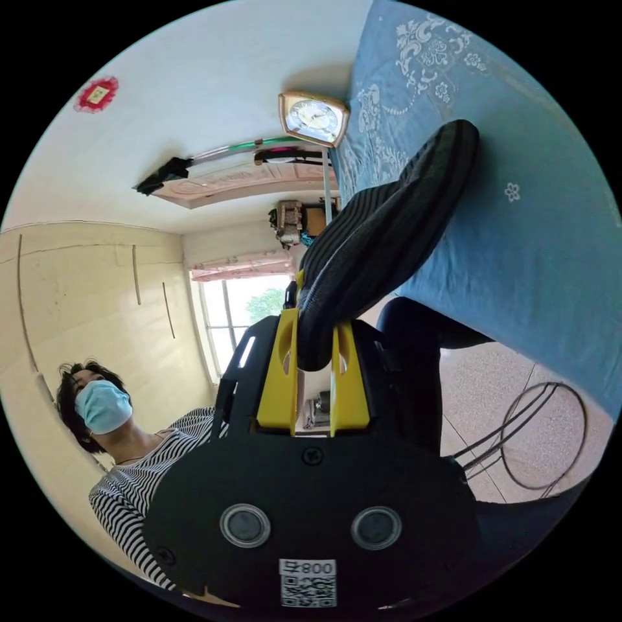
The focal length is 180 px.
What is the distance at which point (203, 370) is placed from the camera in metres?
4.28

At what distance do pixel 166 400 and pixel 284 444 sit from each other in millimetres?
4462

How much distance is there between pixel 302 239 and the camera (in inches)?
116.53

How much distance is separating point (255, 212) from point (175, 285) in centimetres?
239.3

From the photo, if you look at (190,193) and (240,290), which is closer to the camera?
(190,193)

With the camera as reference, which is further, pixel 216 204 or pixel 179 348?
pixel 179 348

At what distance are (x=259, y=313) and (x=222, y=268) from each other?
1.33 metres

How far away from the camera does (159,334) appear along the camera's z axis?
2.87 meters

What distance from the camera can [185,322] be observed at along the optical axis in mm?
3708

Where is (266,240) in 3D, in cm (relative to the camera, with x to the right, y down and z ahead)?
(-95.6, -153.9, 342.1)

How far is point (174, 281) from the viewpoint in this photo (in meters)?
3.32

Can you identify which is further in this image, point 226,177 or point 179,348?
point 179,348

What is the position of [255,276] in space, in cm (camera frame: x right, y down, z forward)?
(-122.6, -84.3, 365.6)

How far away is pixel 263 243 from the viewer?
11.299 feet

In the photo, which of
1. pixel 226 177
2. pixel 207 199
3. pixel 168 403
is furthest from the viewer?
pixel 168 403

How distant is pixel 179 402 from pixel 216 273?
3030 mm

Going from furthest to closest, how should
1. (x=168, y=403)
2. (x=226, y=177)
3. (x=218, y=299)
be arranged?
(x=218, y=299), (x=168, y=403), (x=226, y=177)

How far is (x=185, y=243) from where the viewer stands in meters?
3.45

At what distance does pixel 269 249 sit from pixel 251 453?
381.7 centimetres

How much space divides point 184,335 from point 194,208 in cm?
282.5

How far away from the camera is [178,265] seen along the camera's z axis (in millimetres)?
3412

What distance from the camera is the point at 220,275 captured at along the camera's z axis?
3643 millimetres

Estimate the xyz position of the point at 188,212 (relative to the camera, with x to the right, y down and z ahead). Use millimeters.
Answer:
(-2068, -1710, 2310)
